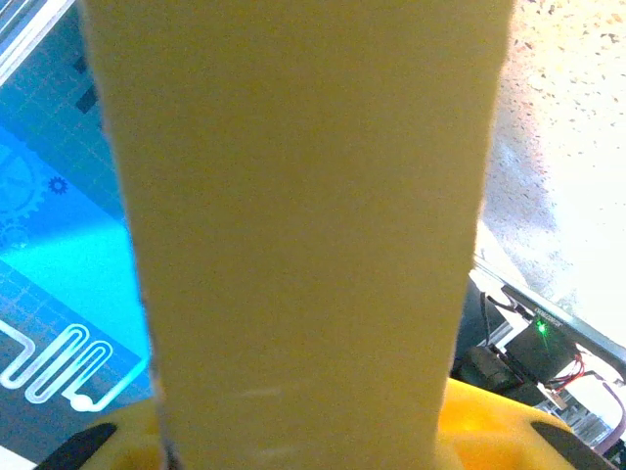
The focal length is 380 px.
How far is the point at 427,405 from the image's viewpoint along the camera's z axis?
0.204 ft

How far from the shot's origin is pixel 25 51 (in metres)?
0.575

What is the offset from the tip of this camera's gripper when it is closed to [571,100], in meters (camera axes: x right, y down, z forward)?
(0.104, -0.091, 0.062)

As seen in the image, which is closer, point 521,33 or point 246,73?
point 246,73

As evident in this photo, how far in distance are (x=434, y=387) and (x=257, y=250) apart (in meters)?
0.037

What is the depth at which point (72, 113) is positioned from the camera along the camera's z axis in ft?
2.025

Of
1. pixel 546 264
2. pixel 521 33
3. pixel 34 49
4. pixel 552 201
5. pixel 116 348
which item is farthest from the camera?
pixel 116 348

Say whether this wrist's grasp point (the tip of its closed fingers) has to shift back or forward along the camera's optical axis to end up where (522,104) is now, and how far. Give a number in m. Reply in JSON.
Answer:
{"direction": "forward", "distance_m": 0.092}

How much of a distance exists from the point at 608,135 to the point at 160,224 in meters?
0.177

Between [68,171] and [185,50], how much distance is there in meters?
0.724

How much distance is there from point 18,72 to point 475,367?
31.35 inches

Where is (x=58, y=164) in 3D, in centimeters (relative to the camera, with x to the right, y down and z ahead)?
(-43.0, -12.6, 63.6)

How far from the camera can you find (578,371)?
16.55 inches

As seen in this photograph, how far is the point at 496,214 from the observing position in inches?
13.67

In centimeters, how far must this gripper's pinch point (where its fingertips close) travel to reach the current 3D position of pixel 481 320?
50.5

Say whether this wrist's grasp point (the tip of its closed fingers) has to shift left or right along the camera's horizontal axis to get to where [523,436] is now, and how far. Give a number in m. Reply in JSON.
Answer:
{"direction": "right", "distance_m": 0.031}

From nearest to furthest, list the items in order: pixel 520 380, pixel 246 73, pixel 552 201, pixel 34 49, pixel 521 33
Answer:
pixel 246 73 < pixel 521 33 < pixel 552 201 < pixel 520 380 < pixel 34 49

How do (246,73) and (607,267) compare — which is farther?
(607,267)

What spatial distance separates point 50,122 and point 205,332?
72.6 centimetres

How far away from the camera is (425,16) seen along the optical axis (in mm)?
48

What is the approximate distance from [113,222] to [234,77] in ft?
2.355

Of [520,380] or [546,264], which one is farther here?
[520,380]

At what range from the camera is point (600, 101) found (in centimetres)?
14.3

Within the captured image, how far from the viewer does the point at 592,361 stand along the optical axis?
431mm

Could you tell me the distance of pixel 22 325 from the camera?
0.702 m

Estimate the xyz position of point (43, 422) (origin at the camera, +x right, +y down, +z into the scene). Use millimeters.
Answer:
(-547, 370, 764)

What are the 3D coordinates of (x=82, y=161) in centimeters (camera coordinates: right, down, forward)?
(-39.1, -13.1, 64.0)
